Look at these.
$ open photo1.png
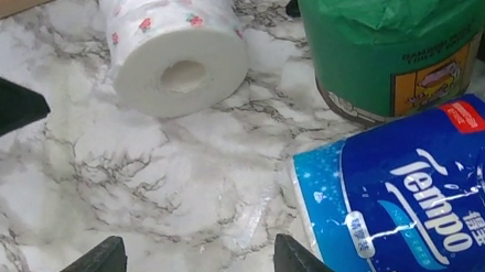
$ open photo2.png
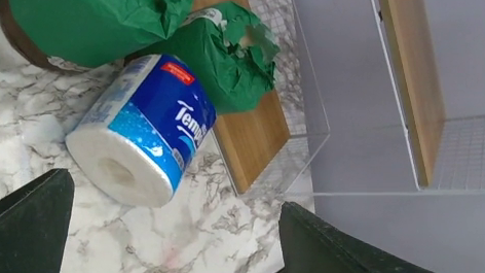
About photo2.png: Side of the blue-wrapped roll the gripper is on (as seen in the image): right
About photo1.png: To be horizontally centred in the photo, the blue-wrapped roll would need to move left.
